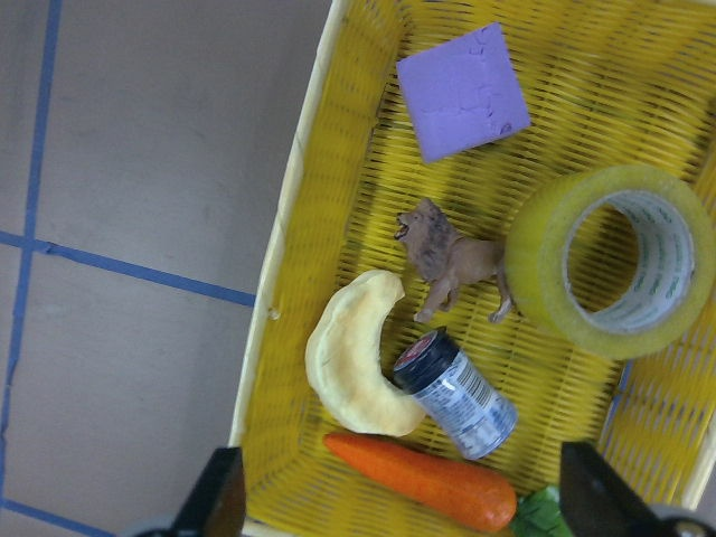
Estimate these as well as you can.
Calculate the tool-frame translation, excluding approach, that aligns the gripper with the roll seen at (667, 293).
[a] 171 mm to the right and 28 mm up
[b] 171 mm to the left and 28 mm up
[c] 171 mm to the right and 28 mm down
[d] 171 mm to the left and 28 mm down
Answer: [a] 171 mm to the right and 28 mm up
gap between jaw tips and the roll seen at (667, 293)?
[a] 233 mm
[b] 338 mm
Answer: [a] 233 mm
